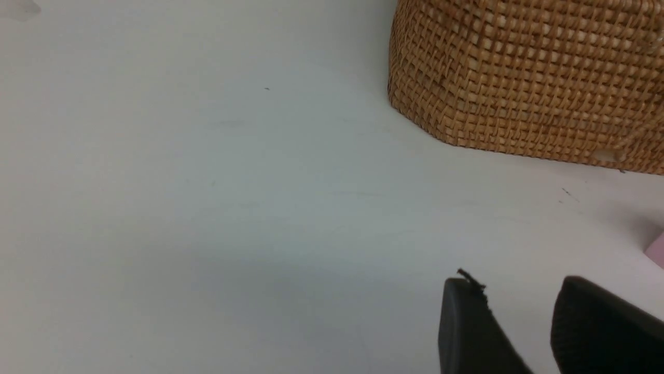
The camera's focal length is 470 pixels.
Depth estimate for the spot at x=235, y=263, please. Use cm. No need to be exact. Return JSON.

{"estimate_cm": 23}

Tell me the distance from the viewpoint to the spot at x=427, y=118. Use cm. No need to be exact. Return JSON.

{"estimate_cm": 33}

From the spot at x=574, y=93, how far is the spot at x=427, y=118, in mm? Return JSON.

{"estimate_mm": 91}

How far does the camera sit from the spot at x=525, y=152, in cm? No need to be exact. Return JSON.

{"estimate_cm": 33}

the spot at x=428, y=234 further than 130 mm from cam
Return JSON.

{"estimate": true}

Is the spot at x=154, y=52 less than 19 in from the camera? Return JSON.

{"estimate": true}

